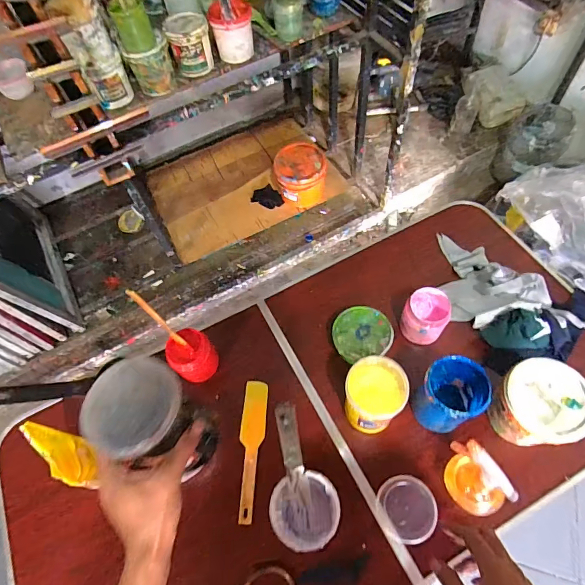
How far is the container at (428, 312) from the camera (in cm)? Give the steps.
Opposite edges: (424, 287), (424, 345)
True size ≈ 12.0 cm
Size in the image = 345 - 287 = 58 px
Focal length ≈ 390 px
Distance from the camera = focal length × true size / size in the image = 390 × 12.0 / 58 = 80.7 cm
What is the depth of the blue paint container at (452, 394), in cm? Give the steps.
Opposite edges: (413, 396), (492, 396)
True size ≈ 13.5 cm
Size in the image = 492 - 413 = 79 px
Distance from the camera = focal length × true size / size in the image = 390 × 13.5 / 79 = 66.6 cm
